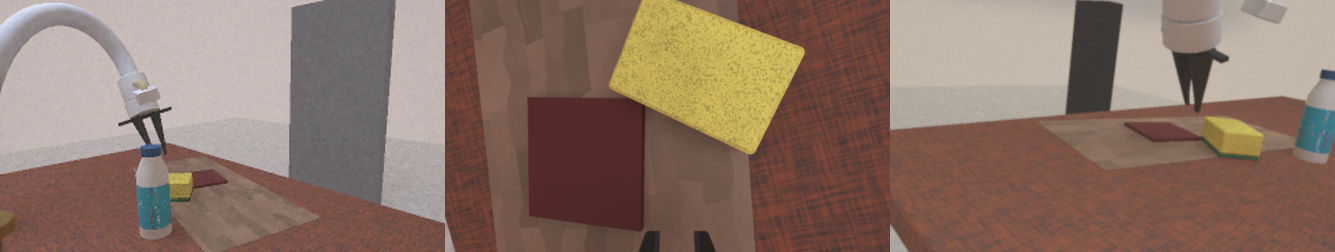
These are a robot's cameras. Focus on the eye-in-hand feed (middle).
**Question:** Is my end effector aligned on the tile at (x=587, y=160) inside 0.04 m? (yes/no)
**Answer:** no

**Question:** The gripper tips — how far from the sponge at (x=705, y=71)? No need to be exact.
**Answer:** I estimate 8 cm.

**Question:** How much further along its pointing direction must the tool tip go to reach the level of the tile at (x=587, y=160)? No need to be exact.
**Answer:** The tile at (x=587, y=160): 8 cm.

